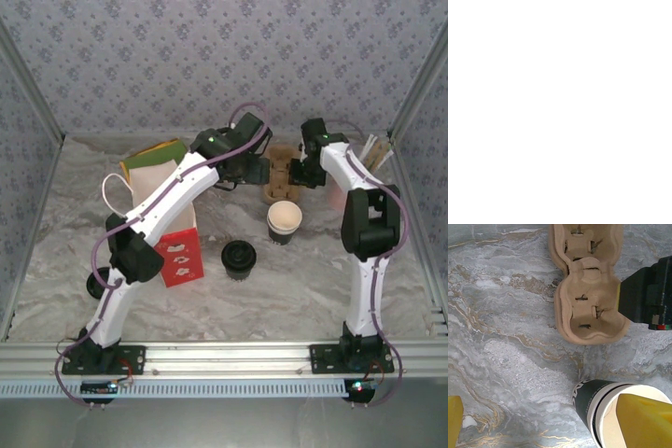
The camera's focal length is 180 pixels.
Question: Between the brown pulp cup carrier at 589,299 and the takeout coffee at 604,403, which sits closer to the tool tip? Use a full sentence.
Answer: If you compare the brown pulp cup carrier at 589,299 and the takeout coffee at 604,403, the one nearest the gripper jaws is the takeout coffee.

